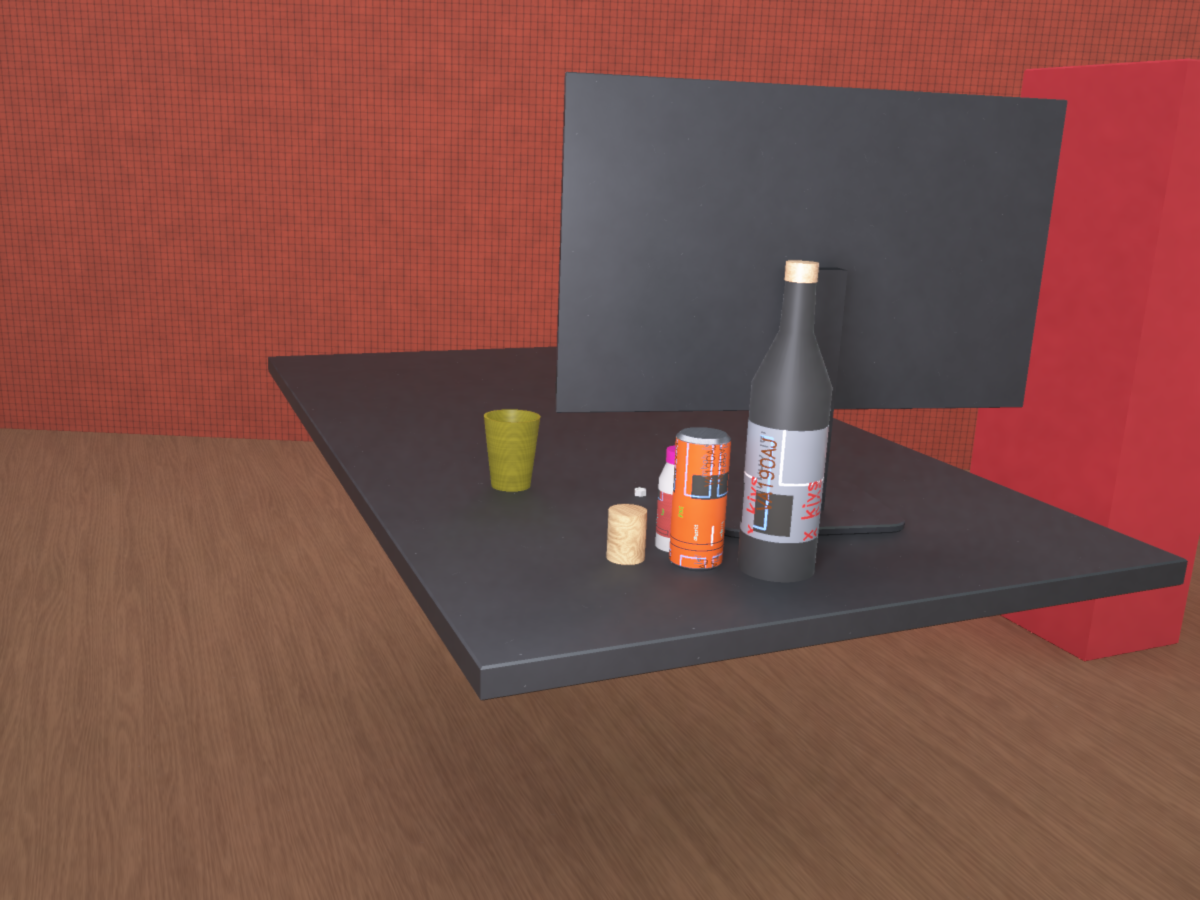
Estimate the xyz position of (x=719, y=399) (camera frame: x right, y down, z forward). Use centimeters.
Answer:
(13.1, -5.6, 120.1)

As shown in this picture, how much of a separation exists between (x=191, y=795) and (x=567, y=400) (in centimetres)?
118.5

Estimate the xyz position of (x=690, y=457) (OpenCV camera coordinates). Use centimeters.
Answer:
(8.6, 0.7, 103.6)

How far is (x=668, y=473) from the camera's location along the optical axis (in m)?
1.102

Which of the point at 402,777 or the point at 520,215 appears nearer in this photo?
the point at 402,777

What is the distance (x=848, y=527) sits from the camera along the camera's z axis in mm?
1187

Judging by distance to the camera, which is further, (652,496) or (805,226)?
(652,496)

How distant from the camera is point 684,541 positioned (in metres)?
1.059

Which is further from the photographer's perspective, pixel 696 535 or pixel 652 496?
pixel 652 496

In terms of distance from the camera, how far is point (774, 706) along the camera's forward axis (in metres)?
2.280

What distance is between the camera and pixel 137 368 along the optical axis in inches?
159.70

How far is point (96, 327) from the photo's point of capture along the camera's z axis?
4.018m

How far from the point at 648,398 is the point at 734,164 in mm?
261

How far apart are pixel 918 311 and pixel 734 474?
314 millimetres

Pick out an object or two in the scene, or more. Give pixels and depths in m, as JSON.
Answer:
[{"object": "bottle", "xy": [786, 442], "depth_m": 1.013}, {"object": "cup", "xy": [511, 447], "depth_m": 1.269}]

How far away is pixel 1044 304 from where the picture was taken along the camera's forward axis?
257.7cm

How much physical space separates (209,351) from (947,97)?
133.70 inches

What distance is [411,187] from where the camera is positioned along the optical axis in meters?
3.866
